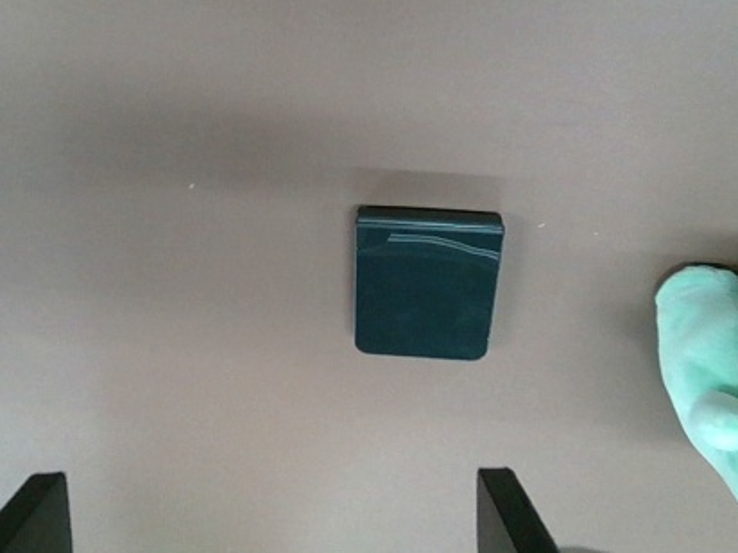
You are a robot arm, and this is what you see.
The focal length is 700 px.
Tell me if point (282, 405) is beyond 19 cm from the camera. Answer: yes
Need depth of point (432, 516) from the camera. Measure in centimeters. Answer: It's 46.3 cm away.
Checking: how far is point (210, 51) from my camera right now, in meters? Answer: Its depth is about 0.303 m.
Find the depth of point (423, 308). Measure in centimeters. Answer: The camera is 36.0 cm from point (423, 308).
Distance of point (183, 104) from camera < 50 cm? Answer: yes
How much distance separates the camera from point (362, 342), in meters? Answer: Point (362, 342) sits about 0.375 m away.
